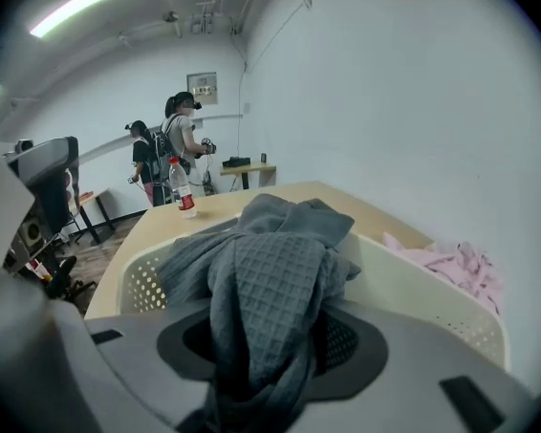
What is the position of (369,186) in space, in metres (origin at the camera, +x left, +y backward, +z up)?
(-0.487, -0.627, 0.149)

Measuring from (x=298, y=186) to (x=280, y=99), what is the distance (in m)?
1.01

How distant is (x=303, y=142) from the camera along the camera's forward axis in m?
1.05

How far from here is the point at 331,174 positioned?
0.86 m

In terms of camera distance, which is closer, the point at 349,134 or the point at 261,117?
the point at 349,134

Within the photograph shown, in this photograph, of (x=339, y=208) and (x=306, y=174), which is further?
(x=306, y=174)

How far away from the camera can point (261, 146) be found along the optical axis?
6.272 ft

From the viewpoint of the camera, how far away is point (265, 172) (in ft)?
6.78

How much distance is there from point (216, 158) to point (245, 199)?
212.4cm

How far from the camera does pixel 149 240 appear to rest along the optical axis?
1.357 ft

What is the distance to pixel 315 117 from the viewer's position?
843 mm

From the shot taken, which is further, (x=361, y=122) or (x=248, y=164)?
(x=248, y=164)

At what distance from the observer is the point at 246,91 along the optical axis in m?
2.00

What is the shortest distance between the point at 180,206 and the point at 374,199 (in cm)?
85.9

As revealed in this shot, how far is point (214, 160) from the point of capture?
7.829ft

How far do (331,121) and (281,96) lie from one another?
0.75 m

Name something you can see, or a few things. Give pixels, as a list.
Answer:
- white perforated basket (440, 285)

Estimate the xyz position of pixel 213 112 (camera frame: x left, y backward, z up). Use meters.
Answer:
(0.935, -2.017, 1.728)
